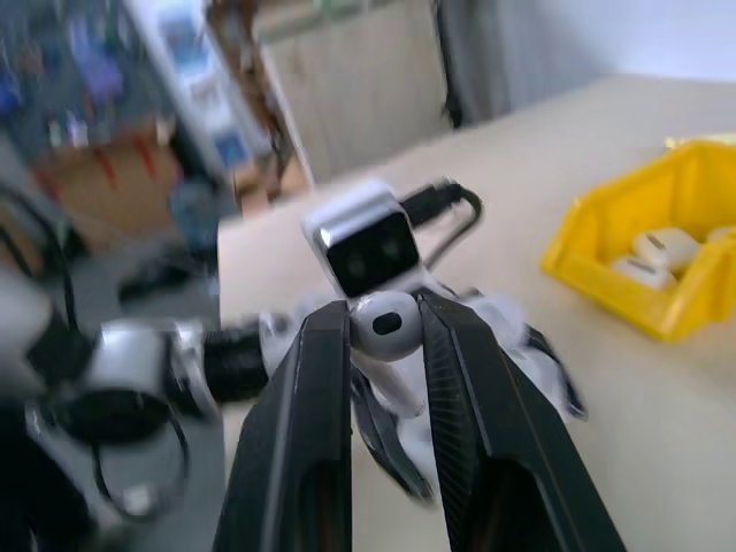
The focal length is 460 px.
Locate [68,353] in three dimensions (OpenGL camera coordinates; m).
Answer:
(-0.196, -0.051, -0.300)

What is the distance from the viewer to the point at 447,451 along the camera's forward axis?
72 mm

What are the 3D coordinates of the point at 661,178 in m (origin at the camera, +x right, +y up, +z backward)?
(0.253, 0.083, -0.385)

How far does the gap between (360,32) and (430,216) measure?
0.887 meters

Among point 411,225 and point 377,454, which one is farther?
point 411,225

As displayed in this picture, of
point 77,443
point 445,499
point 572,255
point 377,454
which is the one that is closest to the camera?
point 445,499

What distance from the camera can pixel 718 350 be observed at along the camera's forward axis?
0.298 meters

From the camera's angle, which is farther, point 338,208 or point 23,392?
point 23,392

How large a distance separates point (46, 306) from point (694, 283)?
0.425m

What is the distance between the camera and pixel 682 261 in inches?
13.97

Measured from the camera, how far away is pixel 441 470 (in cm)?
7.7

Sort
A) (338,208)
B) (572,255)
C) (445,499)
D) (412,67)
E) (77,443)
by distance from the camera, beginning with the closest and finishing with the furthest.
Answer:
(445,499), (338,208), (77,443), (572,255), (412,67)

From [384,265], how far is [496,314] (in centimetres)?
8.3

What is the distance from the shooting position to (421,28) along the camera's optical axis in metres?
1.014

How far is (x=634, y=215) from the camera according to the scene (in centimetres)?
38.7

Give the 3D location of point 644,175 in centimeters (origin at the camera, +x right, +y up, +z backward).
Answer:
(23.4, 8.4, -37.8)

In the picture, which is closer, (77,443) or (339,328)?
(339,328)

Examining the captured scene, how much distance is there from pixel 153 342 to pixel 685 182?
0.450m

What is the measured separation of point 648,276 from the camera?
0.344 m

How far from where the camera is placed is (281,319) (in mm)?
318

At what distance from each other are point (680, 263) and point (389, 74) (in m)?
0.838

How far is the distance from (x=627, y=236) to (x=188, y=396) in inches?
14.67

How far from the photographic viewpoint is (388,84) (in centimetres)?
104.7
